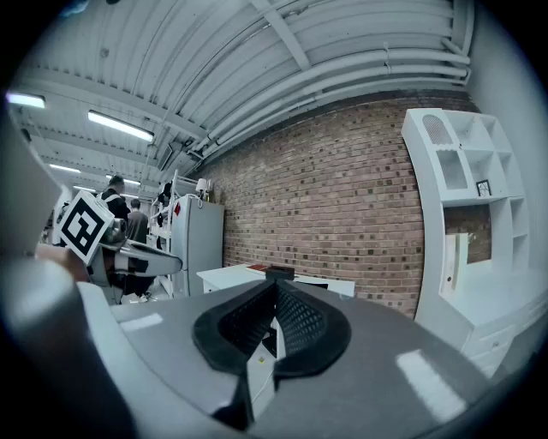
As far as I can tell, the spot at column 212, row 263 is 152 centimeters from the camera.
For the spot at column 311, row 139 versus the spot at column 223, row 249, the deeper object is the spot at column 223, row 249.
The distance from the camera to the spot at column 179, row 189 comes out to 171 centimeters.
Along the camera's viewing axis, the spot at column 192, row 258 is 130 centimeters out.
